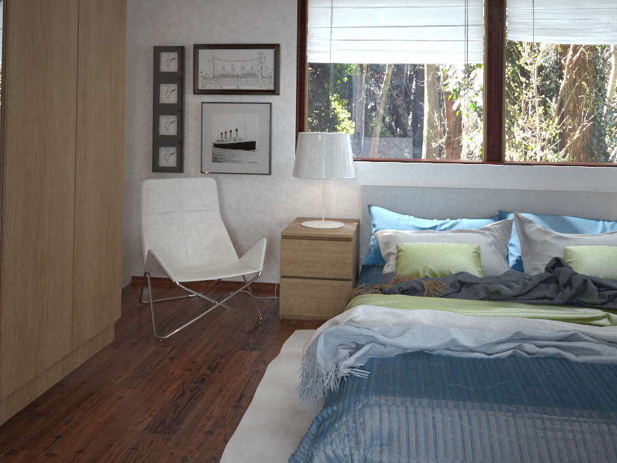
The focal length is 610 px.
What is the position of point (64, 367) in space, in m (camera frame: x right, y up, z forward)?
(-0.99, -0.54, 2.64)

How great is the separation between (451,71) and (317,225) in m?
1.44

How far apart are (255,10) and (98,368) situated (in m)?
2.47

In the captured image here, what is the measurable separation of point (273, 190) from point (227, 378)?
1.64 metres

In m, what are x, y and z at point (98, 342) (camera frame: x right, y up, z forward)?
(-0.95, -0.49, 2.91)

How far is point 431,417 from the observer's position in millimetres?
1977

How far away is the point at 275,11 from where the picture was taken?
407cm

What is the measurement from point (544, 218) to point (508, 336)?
1.70 meters

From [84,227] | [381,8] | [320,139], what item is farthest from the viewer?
[381,8]

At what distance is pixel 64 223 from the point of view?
2448mm

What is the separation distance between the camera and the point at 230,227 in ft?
14.4

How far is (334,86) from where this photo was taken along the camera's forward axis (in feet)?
13.9

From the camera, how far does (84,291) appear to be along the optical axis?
2.66m

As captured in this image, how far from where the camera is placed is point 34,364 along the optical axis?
7.73ft

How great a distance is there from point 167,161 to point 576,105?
2858mm

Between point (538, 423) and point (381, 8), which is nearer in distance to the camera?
point (538, 423)

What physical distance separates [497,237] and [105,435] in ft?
7.54

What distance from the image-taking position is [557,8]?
3889mm

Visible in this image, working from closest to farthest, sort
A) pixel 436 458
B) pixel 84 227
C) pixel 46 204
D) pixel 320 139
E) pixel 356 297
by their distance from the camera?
pixel 436 458 → pixel 46 204 → pixel 84 227 → pixel 356 297 → pixel 320 139

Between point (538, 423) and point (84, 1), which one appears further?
point (84, 1)

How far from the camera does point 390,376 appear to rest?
221 centimetres

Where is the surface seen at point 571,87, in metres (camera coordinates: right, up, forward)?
(1.79, 0.96, 4.00)
